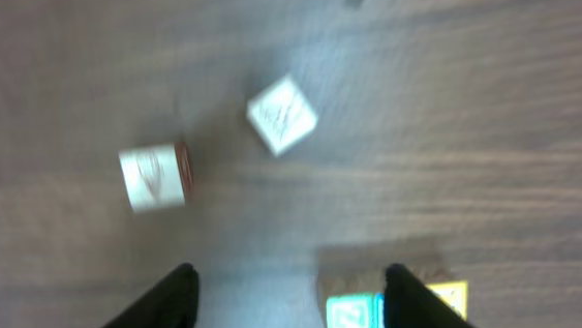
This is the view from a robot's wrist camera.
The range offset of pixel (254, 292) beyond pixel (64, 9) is four centimetres.
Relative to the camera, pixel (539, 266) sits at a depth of twenty-five centimetres.
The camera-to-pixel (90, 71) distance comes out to twenty centimetres.
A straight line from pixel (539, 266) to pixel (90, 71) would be thirty-four centimetres long.
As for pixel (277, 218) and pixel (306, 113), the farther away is pixel (277, 218).
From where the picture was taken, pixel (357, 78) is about twenty-one centimetres away.
